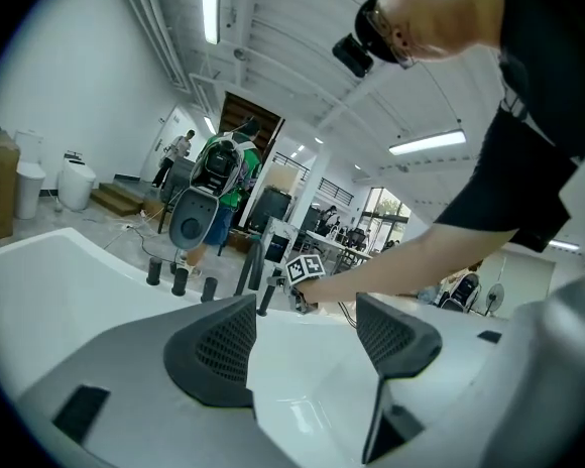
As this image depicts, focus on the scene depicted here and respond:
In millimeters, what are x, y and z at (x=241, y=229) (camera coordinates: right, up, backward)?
(-965, 80, -2837)

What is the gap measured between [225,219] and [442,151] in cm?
322.9

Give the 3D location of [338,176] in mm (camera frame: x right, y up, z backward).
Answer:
(1519, 1941, -4713)

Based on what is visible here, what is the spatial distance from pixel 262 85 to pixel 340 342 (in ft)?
11.554

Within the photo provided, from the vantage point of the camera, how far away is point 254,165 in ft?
3.944

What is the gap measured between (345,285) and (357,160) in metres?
3.406

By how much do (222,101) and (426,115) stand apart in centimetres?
377.1

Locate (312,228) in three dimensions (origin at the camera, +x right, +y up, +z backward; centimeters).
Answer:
(43.2, 12.1, -333.0)

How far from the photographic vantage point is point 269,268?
2446 millimetres

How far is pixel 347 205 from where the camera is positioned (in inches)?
196.03

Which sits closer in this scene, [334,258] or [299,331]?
[299,331]

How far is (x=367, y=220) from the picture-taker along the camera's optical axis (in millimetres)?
5214

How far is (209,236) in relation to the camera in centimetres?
125.8

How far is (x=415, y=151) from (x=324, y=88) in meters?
1.923

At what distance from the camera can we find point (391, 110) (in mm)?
1490

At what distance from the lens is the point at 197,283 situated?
4.521 feet

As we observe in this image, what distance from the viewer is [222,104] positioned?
2603 millimetres

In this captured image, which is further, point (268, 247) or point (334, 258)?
point (334, 258)

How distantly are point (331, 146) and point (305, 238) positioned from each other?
1.952 metres

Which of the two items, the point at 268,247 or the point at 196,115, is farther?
the point at 196,115

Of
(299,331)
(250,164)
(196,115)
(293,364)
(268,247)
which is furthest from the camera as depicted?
(196,115)

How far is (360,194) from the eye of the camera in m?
4.922

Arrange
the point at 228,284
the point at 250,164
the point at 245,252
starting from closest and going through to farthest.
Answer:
the point at 250,164 < the point at 228,284 < the point at 245,252
